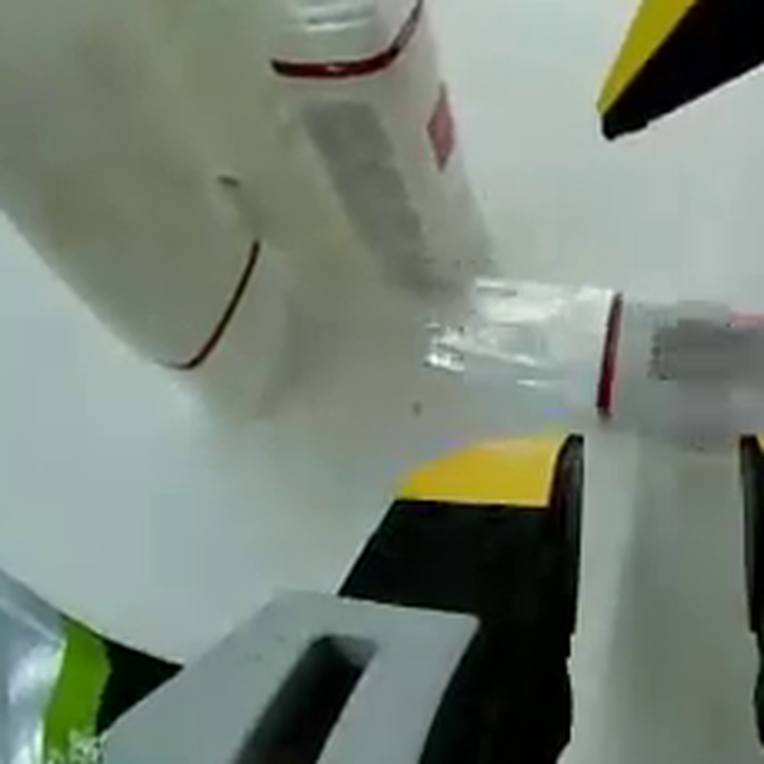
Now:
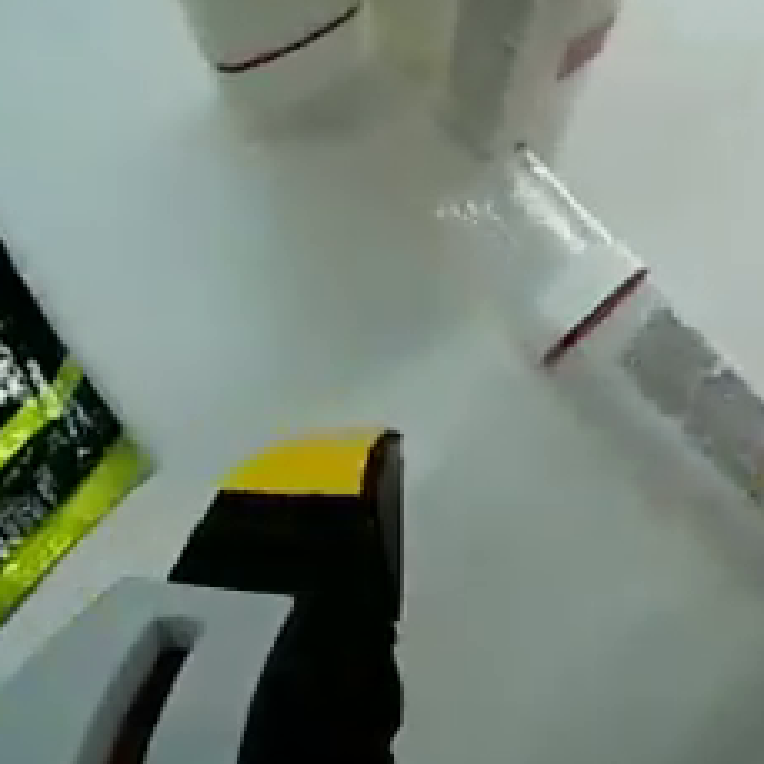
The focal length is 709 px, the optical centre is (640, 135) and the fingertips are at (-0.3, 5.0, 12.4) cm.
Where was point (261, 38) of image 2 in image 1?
[202, 323]
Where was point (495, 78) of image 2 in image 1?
[395, 202]
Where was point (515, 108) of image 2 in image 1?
[427, 212]
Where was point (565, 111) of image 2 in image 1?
[466, 190]
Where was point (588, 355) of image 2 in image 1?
[630, 389]
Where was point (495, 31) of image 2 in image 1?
[367, 164]
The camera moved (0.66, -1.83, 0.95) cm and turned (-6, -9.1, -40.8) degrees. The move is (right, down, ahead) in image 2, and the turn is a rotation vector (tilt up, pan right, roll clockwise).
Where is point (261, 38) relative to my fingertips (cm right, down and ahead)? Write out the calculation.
In image 1: (202, 323)
Lens distortion: too large to triangulate
Depth by eye ≈ 13.3 cm
Right of the camera ≈ -8.0 cm
Down from the camera ≈ -2.0 cm
From the fingertips = (right, down, depth) - fingertips = (-8.0, -2.0, 13.3) - (-0.3, 5.0, 12.4) = (-7.7, -7.0, 0.9) cm
Between the fingers? no
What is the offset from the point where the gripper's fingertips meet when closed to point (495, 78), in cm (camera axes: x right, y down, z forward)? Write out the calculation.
In image 1: (395, 202)
Lens distortion: small
Without the rotation = (395, 202) rotated by (6, 9.1, 40.8) degrees = (546, 0)
Parallax in y = 0 - 78 = -78 px
Pixels from centre = 0 - 135 = -135 px
Depth = (focal length · move down - pixels from centre · move ahead) / parallax = (709 · (-1.83) - (-135) · 0.95) / (-78) = (-1297.47 - (-128.25)) / (-78) = -1169.22 / (-78) = 15.0 cm
Right of the camera = (x - centre x) · depth / focal length = (495 - 640) · 15.0 / 709 = -3.1 cm
Down from the camera = (y - centre y) · depth / focal length = (78 - 135) · 15.0 / 709 = -1.2 cm
From the fingertips = (right, down, depth) - fingertips = (-3.1, -1.2, 15.0) - (-0.3, 5.0, 12.4) = (-2.8, -6.2, 2.6) cm
Between the fingers? no
